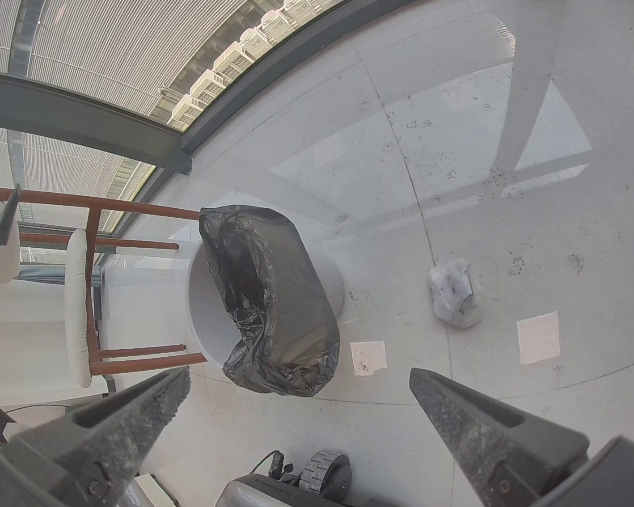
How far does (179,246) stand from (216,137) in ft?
1.57

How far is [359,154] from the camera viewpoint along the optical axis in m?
0.49

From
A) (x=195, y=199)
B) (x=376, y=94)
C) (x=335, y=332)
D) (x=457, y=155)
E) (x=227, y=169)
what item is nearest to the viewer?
(x=335, y=332)

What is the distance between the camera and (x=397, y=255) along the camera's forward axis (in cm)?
43.4

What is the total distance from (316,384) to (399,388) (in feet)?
0.71

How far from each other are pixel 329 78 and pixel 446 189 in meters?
0.45

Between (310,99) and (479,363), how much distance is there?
72.8 centimetres

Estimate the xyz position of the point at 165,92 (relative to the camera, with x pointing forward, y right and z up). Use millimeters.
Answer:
(666, -563, 618)

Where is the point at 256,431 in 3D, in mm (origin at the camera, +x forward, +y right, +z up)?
(585, -180, -547)

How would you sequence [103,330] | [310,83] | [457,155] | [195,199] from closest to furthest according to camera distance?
[457,155] → [310,83] → [195,199] → [103,330]

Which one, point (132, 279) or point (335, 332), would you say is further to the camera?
point (132, 279)

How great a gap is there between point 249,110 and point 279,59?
8.07 inches

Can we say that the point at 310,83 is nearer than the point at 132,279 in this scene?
Yes

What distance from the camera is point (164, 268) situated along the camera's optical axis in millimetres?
970

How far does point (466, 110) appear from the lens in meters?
0.38

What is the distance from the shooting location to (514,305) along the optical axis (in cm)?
31.6

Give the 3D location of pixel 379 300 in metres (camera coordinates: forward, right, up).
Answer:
(0.444, 0.124, -0.091)

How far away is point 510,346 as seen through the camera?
0.31 meters

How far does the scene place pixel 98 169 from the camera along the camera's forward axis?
86.2 centimetres

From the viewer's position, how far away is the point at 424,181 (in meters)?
0.42

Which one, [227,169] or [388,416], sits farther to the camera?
[227,169]

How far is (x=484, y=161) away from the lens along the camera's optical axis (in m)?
0.36

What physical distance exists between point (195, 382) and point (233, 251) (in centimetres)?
79.1
